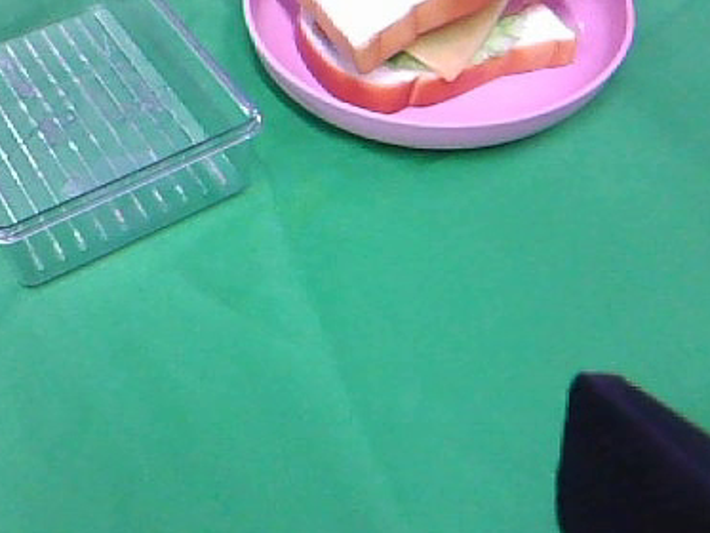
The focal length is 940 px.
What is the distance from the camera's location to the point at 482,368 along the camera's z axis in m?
0.414

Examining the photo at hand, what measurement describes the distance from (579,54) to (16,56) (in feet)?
1.031

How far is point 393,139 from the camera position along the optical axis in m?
0.474

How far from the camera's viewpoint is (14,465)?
37.3cm

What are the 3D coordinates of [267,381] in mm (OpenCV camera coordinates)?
(-37, 49, 403)

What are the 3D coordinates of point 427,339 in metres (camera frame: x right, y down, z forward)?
(0.031, 0.032, 0.421)

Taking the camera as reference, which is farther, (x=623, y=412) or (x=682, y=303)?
(x=682, y=303)

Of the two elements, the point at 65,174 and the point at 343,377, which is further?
the point at 65,174

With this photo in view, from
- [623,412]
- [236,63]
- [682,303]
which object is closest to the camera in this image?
[623,412]

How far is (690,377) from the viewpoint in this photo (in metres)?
0.419

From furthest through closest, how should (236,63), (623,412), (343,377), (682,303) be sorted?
(236,63) → (682,303) → (343,377) → (623,412)

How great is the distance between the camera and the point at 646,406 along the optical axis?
0.112 meters

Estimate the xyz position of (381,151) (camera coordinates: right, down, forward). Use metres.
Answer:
(0.014, -0.059, 0.485)

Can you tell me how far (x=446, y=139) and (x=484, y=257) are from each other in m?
0.064

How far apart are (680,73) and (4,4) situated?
0.376m

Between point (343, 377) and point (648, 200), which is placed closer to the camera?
point (343, 377)

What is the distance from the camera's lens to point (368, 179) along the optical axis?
1.553ft

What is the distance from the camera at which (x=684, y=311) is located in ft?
1.440

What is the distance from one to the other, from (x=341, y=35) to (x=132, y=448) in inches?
8.83

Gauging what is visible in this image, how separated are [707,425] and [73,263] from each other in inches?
11.00

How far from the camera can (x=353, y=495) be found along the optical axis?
0.377 meters

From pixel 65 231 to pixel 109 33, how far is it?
17.0 centimetres

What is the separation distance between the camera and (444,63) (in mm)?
490
